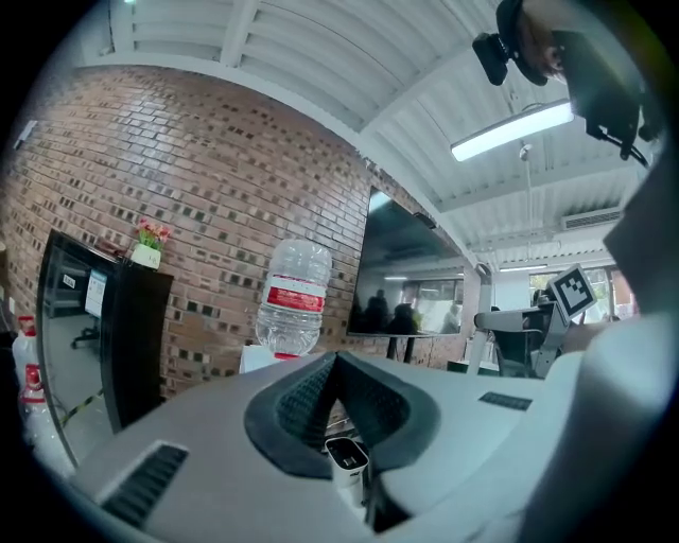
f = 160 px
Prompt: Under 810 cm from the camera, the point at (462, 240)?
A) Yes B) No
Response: A

